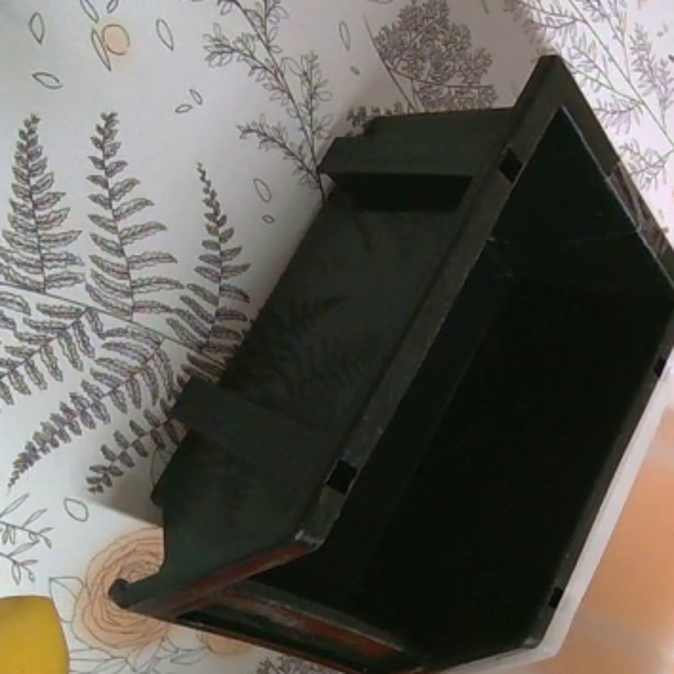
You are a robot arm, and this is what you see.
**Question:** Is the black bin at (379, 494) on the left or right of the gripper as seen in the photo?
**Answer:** Left

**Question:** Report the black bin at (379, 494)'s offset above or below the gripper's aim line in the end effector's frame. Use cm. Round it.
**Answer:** Down 10 cm

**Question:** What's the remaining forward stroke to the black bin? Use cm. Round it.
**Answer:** About 17 cm

